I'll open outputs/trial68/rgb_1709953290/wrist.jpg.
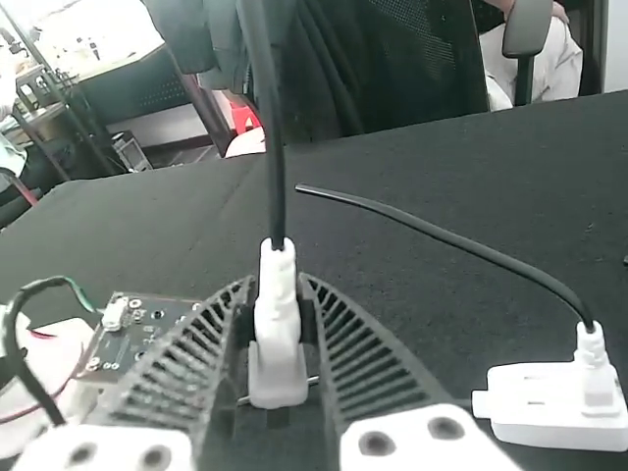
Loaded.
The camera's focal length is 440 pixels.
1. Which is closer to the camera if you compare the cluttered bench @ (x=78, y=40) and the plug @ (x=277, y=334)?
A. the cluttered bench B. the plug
B.
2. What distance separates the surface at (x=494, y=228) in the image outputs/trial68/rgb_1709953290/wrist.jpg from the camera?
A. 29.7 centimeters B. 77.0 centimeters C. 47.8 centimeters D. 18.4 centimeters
A.
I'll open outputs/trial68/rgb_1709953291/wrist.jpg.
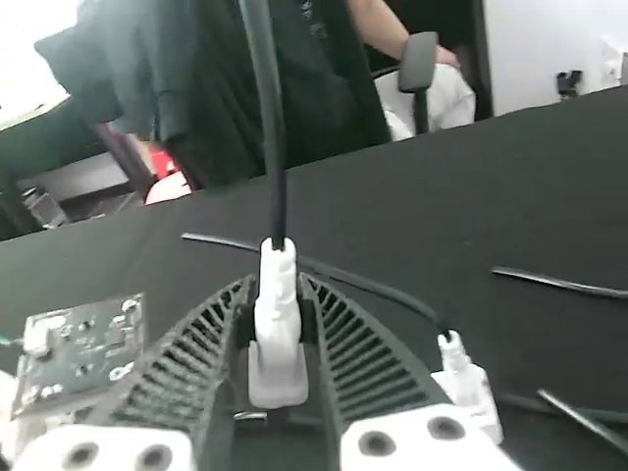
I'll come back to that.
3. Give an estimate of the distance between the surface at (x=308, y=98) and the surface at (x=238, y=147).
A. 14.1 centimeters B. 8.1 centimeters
A.
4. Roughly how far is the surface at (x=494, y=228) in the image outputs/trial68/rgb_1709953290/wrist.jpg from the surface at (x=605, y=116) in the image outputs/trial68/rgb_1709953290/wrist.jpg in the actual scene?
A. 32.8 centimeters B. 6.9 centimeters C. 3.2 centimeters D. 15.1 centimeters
D.
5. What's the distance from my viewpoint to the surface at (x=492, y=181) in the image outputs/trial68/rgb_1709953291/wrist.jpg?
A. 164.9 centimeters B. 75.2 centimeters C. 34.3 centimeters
C.
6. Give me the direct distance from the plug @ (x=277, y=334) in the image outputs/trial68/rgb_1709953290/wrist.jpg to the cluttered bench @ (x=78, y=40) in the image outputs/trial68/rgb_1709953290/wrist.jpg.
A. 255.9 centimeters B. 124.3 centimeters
A.
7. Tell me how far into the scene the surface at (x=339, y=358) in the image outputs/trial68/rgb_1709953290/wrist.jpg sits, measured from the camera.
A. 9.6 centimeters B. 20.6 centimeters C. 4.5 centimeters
A.
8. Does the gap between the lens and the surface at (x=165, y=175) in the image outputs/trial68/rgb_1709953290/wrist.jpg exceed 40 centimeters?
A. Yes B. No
A.
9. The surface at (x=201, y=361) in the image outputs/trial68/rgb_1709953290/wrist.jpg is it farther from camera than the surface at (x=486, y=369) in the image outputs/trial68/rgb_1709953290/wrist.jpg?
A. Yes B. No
B.
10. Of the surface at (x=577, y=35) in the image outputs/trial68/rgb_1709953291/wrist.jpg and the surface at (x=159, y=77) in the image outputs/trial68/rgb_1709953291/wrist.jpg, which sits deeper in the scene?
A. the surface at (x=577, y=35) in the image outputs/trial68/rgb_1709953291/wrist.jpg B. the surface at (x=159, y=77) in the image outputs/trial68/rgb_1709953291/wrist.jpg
A.
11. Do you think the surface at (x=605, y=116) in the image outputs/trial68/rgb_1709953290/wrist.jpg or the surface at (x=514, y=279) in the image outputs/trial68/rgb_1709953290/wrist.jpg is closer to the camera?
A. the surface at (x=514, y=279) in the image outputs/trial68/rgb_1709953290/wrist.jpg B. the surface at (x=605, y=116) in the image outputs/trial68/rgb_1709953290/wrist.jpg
A.
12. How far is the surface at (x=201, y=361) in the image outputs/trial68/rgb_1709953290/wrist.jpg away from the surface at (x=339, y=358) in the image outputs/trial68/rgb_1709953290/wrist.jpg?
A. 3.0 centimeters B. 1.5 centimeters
A.
